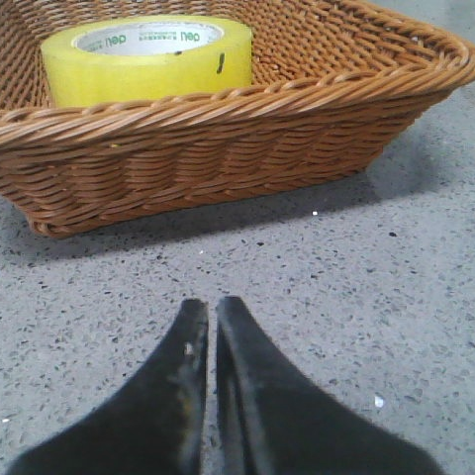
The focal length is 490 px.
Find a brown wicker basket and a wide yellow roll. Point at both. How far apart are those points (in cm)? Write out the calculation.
Brown wicker basket: pixel (159, 165), depth ≈ 19.9 cm
Wide yellow roll: pixel (156, 56), depth ≈ 22.7 cm
Difference in the image plane ≈ 5.3 cm
Depth difference = 22.7 - 19.9 = 2.8 cm
Total distance = sqrt(difference in the image plane^2 + depth difference^2) = sqrt(5.3^2 + 2.8^2) = 6.0 cm
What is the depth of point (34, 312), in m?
0.185
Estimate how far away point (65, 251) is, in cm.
21.4
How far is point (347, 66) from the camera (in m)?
0.287
